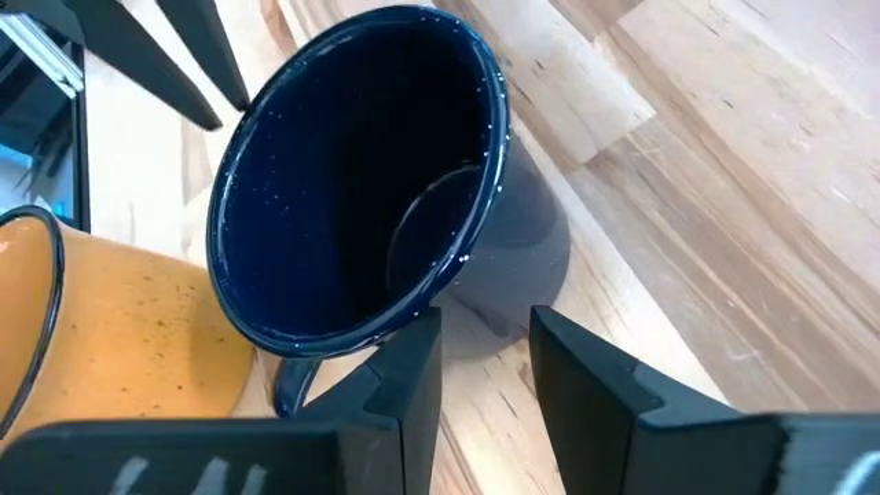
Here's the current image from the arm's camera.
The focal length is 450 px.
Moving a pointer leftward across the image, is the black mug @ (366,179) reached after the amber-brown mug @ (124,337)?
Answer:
no
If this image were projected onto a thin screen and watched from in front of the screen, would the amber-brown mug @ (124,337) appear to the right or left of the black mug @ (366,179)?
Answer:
left
